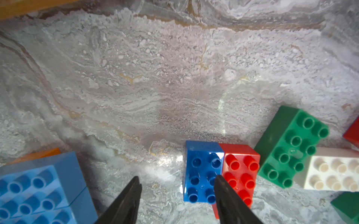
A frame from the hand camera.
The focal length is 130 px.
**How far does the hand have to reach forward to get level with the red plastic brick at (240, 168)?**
About 1.4 cm.

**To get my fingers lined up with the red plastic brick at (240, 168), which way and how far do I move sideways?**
Right: 5.5 cm.

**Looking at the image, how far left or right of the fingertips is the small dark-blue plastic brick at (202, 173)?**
Right: 2.1 cm.

